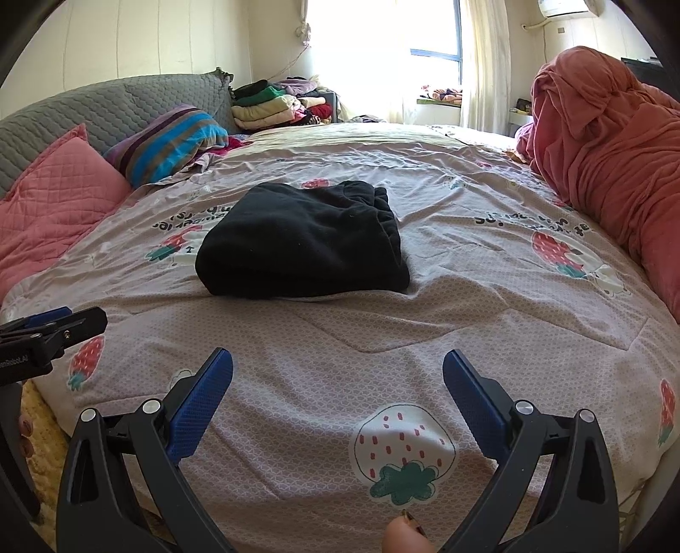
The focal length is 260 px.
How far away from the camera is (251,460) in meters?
0.12

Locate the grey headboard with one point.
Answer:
(106, 106)

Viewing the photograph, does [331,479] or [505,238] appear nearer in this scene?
[331,479]

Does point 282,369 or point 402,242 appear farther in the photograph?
point 402,242

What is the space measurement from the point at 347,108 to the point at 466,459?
303.5 cm

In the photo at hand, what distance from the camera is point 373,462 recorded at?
0.12 meters

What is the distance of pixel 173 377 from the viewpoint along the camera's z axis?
6.52 inches

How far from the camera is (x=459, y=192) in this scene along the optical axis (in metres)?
0.44

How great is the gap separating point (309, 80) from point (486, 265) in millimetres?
2730

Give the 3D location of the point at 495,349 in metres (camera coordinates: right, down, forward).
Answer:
(0.119, 0.053, 0.165)

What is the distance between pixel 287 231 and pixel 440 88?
3138 mm

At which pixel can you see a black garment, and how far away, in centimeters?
[305,242], 22.0 centimeters

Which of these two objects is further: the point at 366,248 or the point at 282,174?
the point at 282,174

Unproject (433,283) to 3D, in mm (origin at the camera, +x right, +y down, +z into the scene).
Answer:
(83, 3, 216)

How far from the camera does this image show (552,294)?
209 millimetres

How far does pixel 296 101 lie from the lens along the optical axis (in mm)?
1747

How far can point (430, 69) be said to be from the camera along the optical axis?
7.038 ft

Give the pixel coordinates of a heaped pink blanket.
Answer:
(607, 149)

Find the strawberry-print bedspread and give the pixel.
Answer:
(467, 277)

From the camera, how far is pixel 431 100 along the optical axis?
7.302ft

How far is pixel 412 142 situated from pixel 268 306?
764 mm
